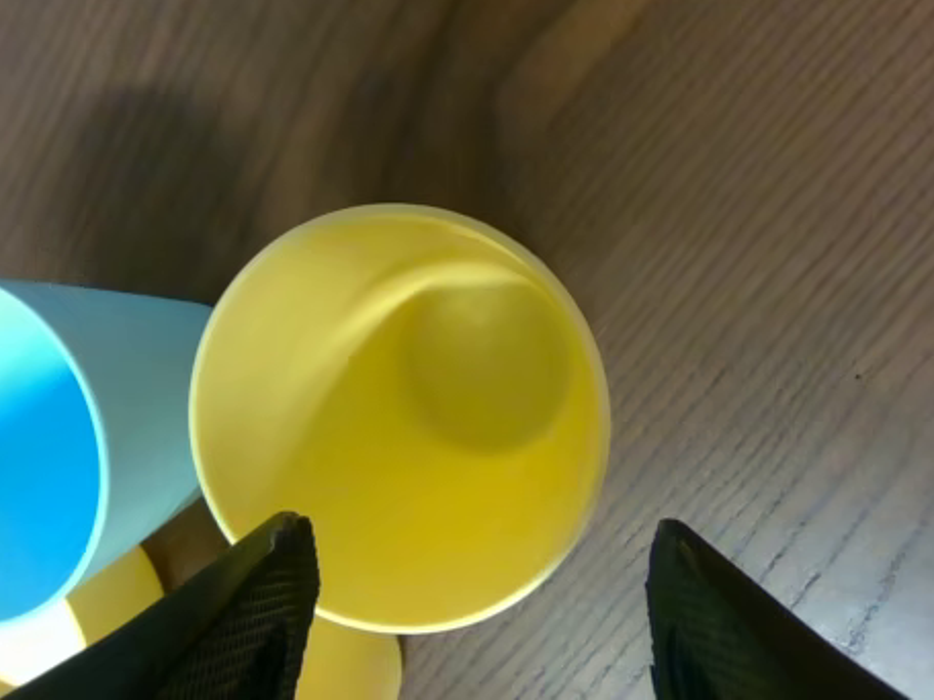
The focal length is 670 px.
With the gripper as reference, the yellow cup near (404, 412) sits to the left.
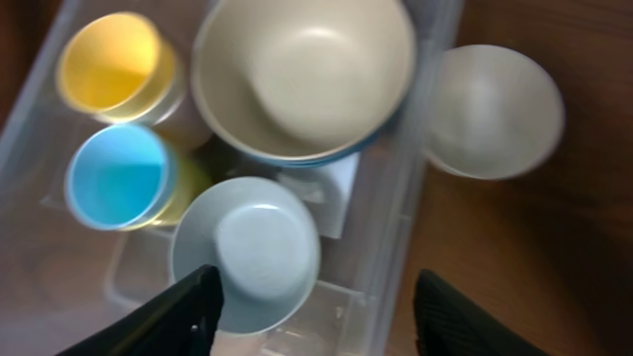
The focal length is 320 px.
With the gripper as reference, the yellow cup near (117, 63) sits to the left.
